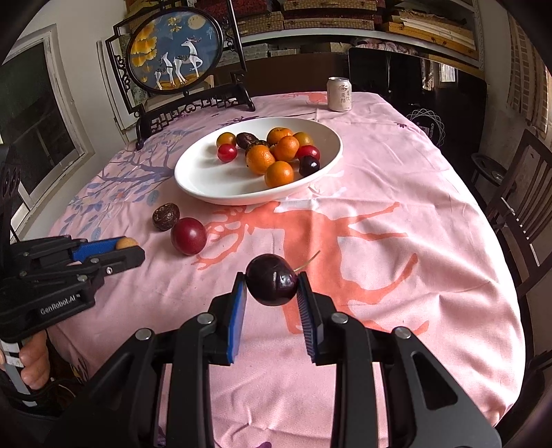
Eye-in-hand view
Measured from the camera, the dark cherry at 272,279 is 0.108 m away.
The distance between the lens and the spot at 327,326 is 0.075 m.
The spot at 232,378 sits 0.122 m from the camera.
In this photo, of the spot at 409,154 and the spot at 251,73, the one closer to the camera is the spot at 409,154.
